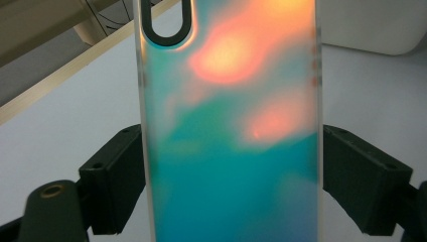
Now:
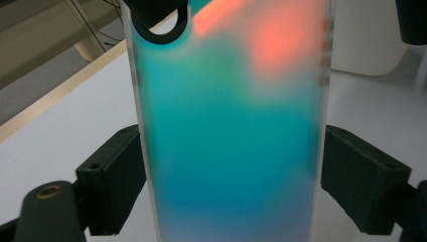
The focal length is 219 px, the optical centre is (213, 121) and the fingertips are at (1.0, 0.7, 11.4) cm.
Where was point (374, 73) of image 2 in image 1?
[391, 52]
